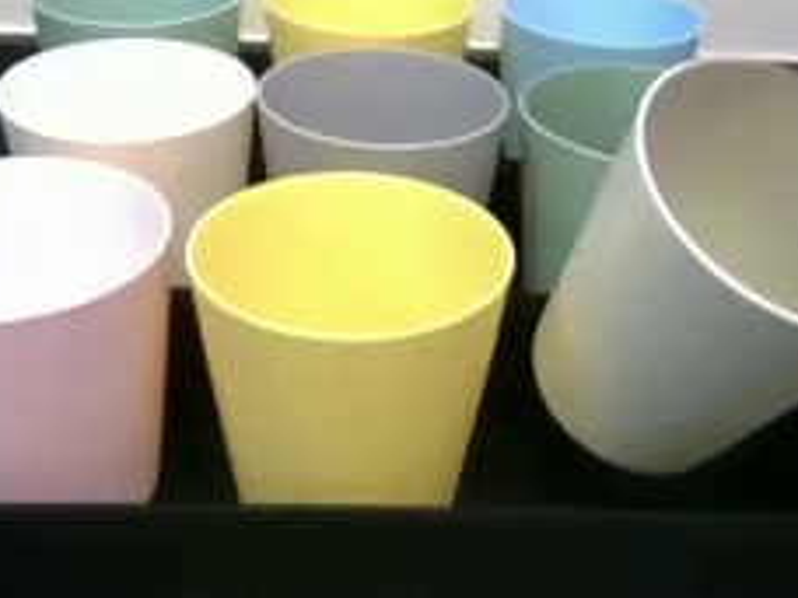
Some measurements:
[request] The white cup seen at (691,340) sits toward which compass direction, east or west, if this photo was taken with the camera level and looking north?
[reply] east
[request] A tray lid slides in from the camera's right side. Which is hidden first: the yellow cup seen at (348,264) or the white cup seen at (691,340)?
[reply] the white cup
